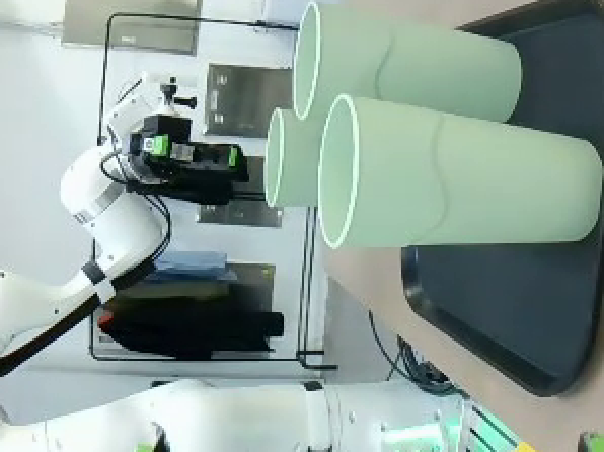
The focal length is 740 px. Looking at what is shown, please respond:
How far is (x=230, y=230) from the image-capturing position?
14.064 feet

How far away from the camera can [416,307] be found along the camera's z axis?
0.68 meters

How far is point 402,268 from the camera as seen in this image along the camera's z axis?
0.72 meters

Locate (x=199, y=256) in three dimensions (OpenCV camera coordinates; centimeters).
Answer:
(-59.4, 17.4, 423.4)

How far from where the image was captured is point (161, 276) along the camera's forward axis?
412.5 cm

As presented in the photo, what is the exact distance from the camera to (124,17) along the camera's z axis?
13.549 feet

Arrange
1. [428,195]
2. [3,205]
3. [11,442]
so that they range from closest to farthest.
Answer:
1. [428,195]
2. [11,442]
3. [3,205]

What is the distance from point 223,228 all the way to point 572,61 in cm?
388.9

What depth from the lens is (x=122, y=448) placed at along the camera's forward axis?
2.904 ft

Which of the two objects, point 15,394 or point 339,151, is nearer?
point 339,151

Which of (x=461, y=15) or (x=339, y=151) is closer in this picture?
(x=339, y=151)

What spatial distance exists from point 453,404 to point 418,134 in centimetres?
62.5

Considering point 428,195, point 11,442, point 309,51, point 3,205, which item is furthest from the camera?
point 3,205

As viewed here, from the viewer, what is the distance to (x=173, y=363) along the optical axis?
168.87 inches

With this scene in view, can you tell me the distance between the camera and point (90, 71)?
4.12 meters

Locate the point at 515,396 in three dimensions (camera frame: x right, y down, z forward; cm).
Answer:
(15.4, 12.3, 50.7)

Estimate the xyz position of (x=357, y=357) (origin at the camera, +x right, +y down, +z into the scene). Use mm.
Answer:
(287, 690, 3806)

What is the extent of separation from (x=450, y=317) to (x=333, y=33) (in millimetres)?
275

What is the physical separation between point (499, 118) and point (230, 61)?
3.84 m

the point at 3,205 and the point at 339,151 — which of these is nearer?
the point at 339,151

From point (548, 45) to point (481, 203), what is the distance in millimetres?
157

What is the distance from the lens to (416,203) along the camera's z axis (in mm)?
384

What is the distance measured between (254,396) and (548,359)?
54.4cm
